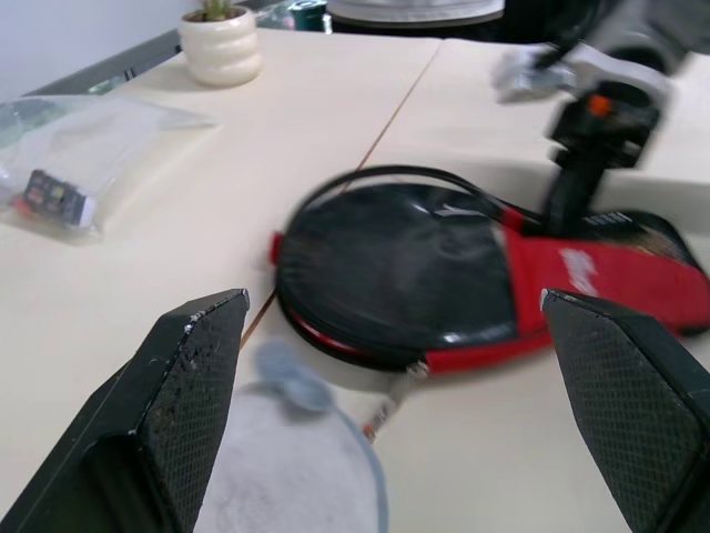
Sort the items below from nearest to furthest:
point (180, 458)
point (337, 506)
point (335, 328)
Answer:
point (180, 458) → point (337, 506) → point (335, 328)

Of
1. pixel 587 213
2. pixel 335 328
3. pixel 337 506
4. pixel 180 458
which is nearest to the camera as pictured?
pixel 180 458

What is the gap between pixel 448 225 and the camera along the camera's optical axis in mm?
304

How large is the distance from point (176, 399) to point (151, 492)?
1.3 cm

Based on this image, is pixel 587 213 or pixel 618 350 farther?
pixel 587 213

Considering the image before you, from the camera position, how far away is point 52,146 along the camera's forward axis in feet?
1.24

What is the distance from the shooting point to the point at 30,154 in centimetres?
37.2

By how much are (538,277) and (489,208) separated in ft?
0.24

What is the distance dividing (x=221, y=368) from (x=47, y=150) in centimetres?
39.9

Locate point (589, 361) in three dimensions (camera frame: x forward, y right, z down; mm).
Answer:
(82, 44, 17)

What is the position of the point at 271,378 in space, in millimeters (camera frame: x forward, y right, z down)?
(237, -45, 58)

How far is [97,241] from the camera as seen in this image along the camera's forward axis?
339mm

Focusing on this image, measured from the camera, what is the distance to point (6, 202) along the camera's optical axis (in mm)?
364

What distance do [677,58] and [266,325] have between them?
30.0 centimetres

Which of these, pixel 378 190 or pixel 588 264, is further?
pixel 378 190

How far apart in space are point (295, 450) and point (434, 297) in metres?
0.11

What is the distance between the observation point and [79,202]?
0.34 metres

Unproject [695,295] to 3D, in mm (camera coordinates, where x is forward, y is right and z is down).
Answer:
(247, 195, 14)

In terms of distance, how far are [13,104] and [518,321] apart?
19.25 inches

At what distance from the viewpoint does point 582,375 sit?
0.09 metres

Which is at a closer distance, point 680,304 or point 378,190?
point 680,304

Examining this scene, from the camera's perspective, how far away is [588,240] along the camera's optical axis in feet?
0.95

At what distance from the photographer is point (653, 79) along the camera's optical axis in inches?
10.19
